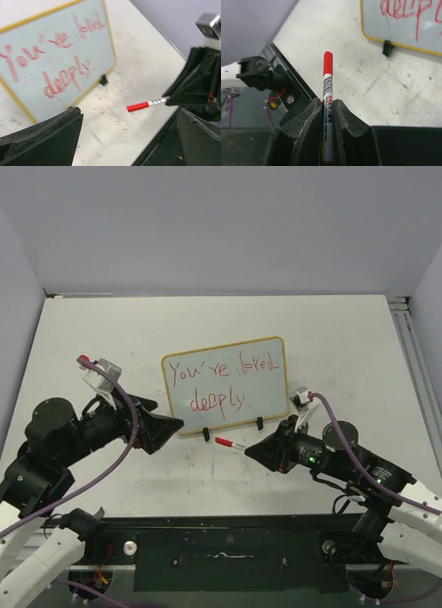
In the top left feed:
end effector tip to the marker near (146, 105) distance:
15.1 cm
